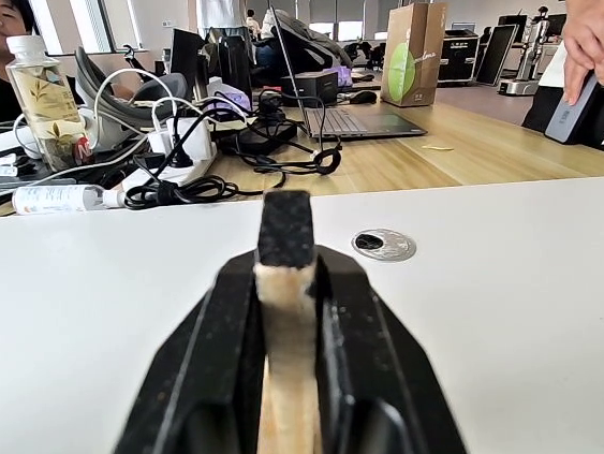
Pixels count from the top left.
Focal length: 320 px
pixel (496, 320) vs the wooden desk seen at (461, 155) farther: wooden desk seen at (461, 155)
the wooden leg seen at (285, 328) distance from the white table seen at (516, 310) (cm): 23
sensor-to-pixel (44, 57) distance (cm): 44
